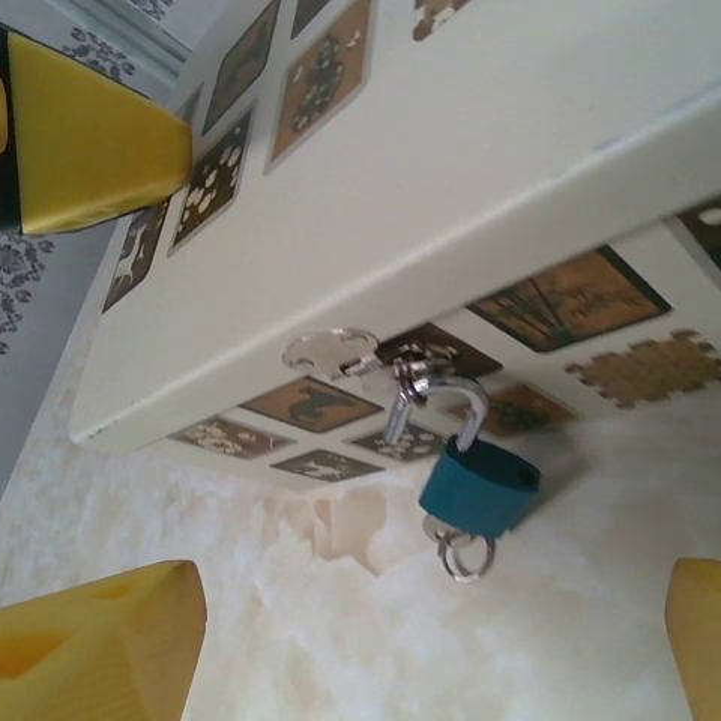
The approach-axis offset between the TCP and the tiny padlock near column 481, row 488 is 4.6 cm.
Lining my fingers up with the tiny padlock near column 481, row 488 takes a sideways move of 1.1 cm right.
